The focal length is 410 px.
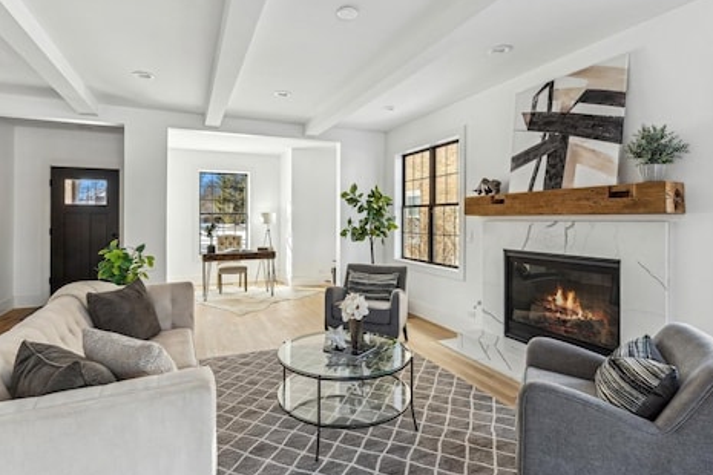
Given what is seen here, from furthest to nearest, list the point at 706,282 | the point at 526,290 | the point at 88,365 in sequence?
the point at 526,290
the point at 706,282
the point at 88,365

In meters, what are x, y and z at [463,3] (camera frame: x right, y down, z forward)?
(0.65, -1.44, 2.50)

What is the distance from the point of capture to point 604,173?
10.0 feet

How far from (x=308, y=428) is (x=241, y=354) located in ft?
5.18

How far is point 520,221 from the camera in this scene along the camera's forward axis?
3915mm

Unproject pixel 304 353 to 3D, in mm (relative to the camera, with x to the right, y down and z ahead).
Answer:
(-356, 773, 2804)

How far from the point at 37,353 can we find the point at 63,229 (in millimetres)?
5402

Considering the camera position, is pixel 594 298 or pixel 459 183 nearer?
pixel 594 298

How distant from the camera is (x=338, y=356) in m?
2.75

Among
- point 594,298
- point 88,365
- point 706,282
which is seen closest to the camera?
point 88,365

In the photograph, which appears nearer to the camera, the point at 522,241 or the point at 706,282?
the point at 706,282

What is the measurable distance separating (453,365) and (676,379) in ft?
7.11

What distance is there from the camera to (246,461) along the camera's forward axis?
2.27 metres

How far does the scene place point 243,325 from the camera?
510 centimetres

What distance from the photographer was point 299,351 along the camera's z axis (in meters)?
2.83

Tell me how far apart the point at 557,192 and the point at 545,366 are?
151 centimetres

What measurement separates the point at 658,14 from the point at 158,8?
130 inches

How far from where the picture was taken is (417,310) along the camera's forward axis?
567 cm

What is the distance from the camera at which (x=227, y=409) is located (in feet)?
9.35

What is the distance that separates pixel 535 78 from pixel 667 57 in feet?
3.52

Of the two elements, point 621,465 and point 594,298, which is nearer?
point 621,465

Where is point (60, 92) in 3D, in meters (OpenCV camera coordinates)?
(-2.87, -1.41, 3.86)

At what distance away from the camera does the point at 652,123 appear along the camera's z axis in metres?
2.87
